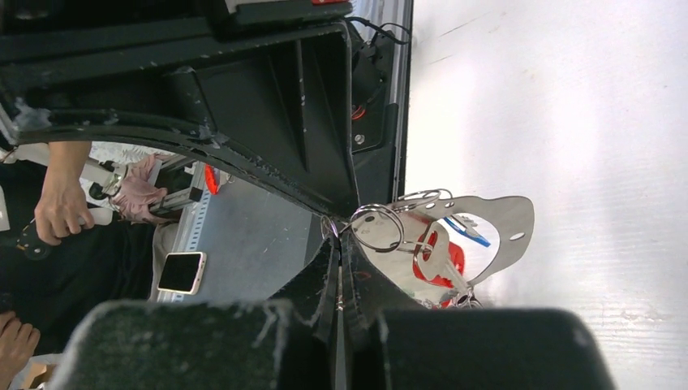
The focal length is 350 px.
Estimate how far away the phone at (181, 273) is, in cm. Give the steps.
Real span ≈ 7.8 cm
Endpoints: (178, 292), (185, 253)
Span in pixels = √((185 − 178)² + (292 − 253)²) = 40 px
Distance = focal length × real span ÷ span in pixels = 350 × 7.8 ÷ 40 = 68.2 cm
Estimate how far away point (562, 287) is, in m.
0.274
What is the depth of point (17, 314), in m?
0.781
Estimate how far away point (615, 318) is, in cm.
24.7
